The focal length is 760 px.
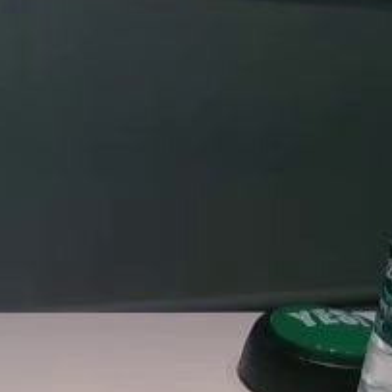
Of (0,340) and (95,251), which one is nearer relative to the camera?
(0,340)

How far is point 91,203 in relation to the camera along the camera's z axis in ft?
3.124

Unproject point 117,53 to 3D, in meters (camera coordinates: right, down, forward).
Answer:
(-0.095, -0.166, 0.912)

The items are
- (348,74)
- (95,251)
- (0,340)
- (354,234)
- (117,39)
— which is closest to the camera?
(0,340)

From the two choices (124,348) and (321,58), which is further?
(321,58)

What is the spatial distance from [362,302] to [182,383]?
629mm

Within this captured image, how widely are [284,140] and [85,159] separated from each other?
0.265 meters

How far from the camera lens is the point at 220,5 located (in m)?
0.948

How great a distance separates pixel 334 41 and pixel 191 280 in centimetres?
35.0

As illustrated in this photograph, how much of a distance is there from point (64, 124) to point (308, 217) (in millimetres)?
369

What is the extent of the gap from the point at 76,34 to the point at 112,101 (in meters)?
0.091

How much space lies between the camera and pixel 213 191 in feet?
3.329

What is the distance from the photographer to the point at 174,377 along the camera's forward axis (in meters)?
0.409

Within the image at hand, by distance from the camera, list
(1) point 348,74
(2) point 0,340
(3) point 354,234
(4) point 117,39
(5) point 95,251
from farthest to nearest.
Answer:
(3) point 354,234
(1) point 348,74
(5) point 95,251
(4) point 117,39
(2) point 0,340

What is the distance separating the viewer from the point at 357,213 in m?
1.112

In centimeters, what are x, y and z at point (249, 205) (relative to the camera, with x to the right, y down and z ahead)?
(6.8, 1.5, 104.1)

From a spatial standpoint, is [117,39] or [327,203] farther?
[327,203]

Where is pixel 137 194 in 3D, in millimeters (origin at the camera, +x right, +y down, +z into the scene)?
(-75, -2, 974)

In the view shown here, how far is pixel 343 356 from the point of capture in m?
0.386

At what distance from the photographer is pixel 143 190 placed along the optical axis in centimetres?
97.5

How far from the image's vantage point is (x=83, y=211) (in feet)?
3.121

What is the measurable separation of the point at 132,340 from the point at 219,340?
5.4 cm

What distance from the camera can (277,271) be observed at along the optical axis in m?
1.088
